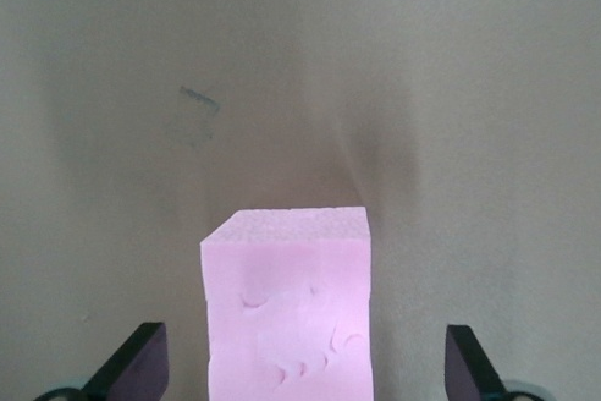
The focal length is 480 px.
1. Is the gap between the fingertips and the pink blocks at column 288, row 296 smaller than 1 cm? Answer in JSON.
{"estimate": false}
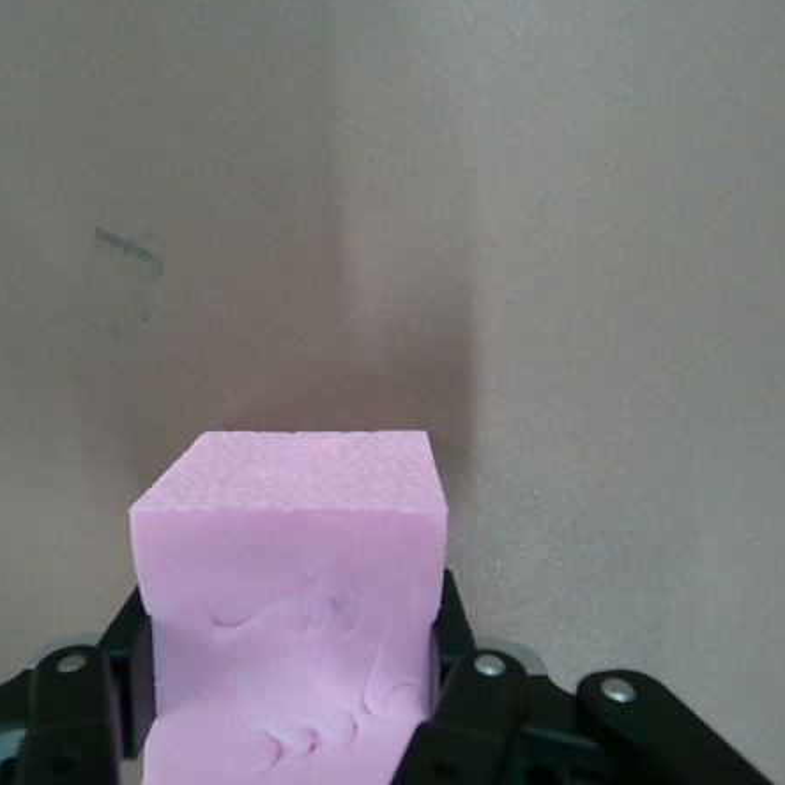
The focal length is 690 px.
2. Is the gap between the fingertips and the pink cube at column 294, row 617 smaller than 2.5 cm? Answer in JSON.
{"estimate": false}
